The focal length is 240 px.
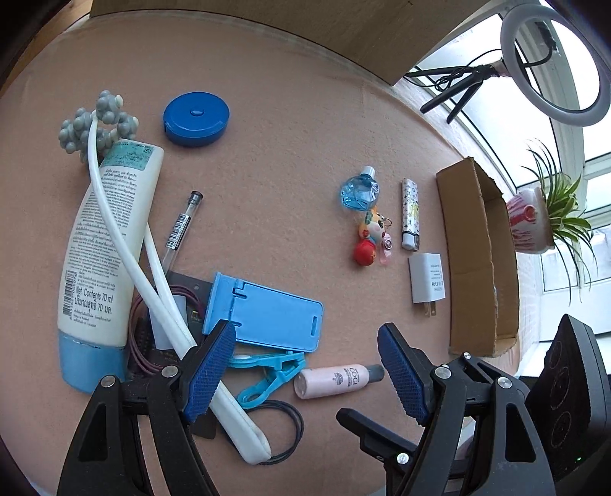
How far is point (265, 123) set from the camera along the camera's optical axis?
0.16 metres

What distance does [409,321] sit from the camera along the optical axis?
0.20 m

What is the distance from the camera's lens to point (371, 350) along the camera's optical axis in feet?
0.57

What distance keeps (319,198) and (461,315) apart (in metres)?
0.22

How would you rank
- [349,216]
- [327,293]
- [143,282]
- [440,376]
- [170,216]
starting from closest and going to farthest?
[440,376]
[143,282]
[170,216]
[327,293]
[349,216]

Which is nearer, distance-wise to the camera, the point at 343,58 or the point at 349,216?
the point at 349,216

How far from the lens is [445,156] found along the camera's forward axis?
0.32 meters

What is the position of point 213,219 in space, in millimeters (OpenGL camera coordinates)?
(-57, 24, -134)

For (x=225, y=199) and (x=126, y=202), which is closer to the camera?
(x=126, y=202)

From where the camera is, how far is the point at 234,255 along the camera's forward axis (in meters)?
0.14

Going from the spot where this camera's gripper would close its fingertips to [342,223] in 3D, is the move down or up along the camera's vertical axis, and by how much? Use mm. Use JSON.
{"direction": "up", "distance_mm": 63}

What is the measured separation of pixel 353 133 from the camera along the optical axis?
20.9 cm

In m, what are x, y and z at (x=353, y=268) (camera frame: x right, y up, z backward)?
(0.036, -0.007, -0.178)

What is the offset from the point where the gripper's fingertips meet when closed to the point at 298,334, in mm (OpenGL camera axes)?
(-5, -12, -12)

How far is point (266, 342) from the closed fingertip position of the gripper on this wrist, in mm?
27

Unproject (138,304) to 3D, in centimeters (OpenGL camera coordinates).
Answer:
(-9.3, -2.5, -10.4)

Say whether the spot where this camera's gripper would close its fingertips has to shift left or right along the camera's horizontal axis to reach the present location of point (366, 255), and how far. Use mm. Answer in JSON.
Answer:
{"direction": "right", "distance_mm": 45}

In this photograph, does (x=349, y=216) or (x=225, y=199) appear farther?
(x=349, y=216)

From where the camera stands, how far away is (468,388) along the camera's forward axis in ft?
0.21

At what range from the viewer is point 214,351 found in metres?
0.09

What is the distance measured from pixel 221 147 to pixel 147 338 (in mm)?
132

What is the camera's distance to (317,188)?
0.17m

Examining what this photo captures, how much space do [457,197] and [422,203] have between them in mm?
57

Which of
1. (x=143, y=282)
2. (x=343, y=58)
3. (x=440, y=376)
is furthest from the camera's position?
(x=343, y=58)

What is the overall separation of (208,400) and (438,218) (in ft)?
0.96

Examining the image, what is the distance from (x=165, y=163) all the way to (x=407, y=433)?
32.0cm

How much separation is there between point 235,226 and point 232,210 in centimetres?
1.1
